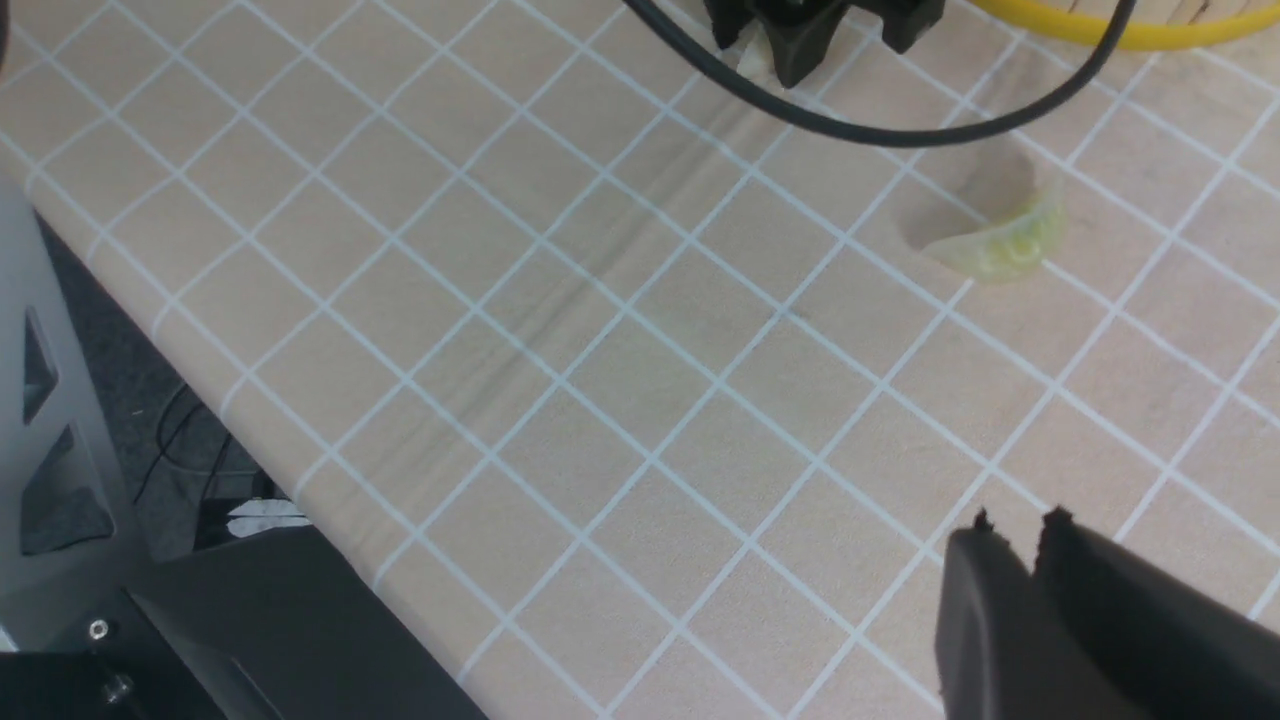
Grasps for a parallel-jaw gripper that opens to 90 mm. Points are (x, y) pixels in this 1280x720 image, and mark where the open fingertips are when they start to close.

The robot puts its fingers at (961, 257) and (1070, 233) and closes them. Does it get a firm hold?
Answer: No

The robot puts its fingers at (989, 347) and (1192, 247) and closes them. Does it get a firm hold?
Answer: No

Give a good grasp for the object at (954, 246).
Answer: [[982, 198], [1052, 292]]

